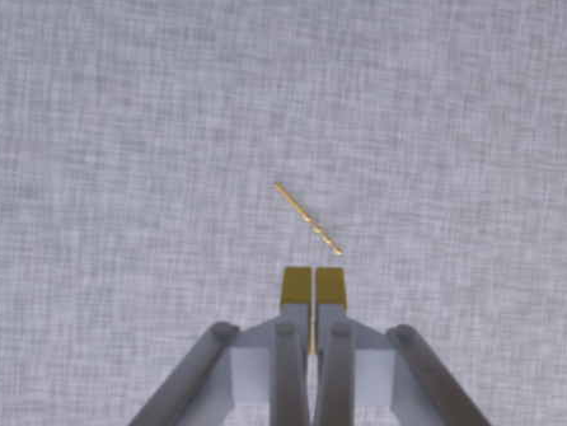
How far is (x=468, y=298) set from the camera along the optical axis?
0.938ft

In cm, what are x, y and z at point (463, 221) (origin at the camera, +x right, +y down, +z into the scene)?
(10.4, 0.5, 28.2)

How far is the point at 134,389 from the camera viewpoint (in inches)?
10.50

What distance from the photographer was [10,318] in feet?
0.84

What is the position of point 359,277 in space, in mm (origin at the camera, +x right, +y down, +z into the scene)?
(43, 36, 277)

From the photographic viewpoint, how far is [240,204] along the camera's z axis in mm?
265

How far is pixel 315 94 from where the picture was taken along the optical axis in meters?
0.27

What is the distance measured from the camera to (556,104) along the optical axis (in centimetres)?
28.3

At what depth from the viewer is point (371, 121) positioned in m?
0.27

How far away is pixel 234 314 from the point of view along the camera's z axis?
0.885 ft

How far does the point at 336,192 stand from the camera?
271 mm

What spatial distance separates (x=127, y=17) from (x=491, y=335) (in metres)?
0.27

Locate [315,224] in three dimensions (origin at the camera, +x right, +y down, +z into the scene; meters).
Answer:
(0.018, 0.006, 0.270)
